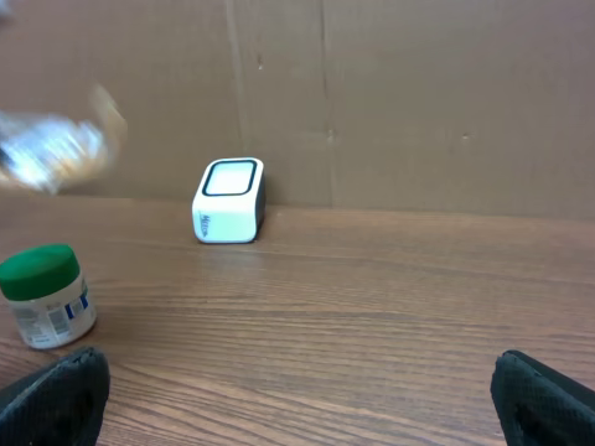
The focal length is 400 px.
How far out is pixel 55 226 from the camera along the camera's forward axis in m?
0.684

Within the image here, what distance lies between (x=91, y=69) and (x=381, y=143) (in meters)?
0.520

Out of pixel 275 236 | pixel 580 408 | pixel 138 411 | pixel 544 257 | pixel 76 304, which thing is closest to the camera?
pixel 580 408

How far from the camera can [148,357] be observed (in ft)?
1.232

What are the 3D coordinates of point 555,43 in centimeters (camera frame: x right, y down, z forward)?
(31.6, -21.9, 48.1)

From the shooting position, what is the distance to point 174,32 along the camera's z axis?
2.054 feet

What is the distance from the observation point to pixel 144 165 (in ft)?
2.482

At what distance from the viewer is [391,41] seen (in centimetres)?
53.6

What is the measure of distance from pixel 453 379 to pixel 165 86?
0.606 m

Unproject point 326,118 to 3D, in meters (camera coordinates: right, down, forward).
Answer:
(0.045, -0.159, 0.609)

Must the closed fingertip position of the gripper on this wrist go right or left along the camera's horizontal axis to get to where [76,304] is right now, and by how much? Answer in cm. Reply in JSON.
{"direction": "left", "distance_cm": 21.8}

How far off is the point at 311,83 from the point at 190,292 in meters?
0.345

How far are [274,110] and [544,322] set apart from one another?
45.9 centimetres

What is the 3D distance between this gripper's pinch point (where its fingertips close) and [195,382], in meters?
0.283

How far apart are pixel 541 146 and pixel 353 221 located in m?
0.275

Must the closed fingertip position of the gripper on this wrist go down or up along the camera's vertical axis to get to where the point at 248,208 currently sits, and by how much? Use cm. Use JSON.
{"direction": "up", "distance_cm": 5.4}

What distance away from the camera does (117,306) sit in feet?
1.493

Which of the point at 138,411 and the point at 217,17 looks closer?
the point at 138,411

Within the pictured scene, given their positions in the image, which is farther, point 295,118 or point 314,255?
point 295,118

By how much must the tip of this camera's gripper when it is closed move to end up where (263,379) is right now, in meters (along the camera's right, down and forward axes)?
(-0.030, 0.098, 0.246)

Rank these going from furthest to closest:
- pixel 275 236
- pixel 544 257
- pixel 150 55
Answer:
pixel 150 55
pixel 275 236
pixel 544 257

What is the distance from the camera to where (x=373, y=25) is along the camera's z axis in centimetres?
53.4

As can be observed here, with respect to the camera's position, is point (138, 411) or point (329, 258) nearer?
point (138, 411)

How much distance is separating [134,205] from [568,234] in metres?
0.701

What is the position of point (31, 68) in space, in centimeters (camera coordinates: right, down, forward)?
(-49.3, -28.6, 74.4)

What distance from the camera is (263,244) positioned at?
1.849 feet

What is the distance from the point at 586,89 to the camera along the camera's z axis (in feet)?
1.613
